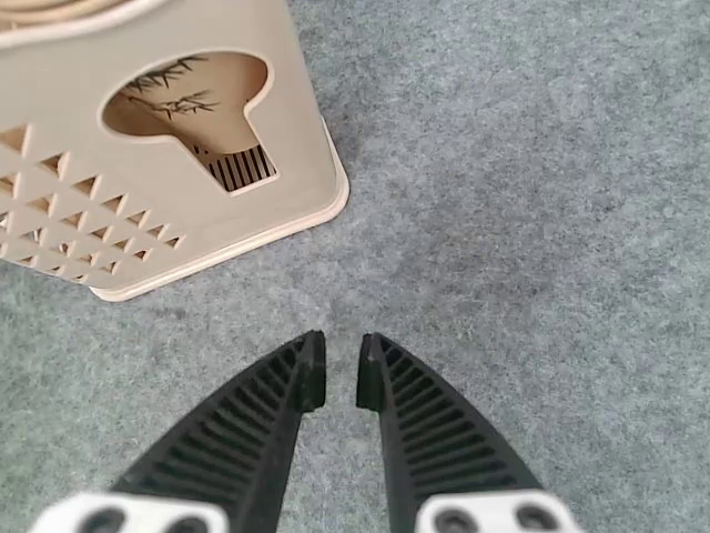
<question>Estimate depth: the basket @ (166, 222). [cm] Round it.</question>
<answer>It's about 21 cm away.</answer>
<question>Which is closer: pixel (152, 490), pixel (354, 217)?</question>
<answer>It looks like pixel (152, 490) is nearer.</answer>
<question>depth of pixel (32, 412)
[cm] Round it.</question>
<answer>Estimated at 25 cm.</answer>
<question>Say how much deeper pixel (40, 199) sits than pixel (264, 366). [cm] Round it.</question>
<answer>by 6 cm</answer>
<question>Report the depth value at pixel (352, 144). [cm] Round it.</question>
<answer>It's about 27 cm away.</answer>
<question>Where along the depth axis is pixel (508, 280), counting from the camera? [cm] Round it.</question>
<answer>It's roughly 24 cm from the lens.</answer>
